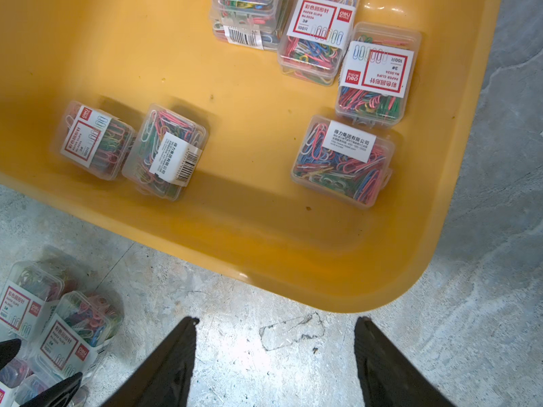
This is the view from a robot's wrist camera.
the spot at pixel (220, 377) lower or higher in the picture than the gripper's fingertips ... lower
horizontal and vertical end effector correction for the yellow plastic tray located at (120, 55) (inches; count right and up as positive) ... [-6.3, 4.3]
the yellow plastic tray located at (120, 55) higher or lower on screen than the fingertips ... higher
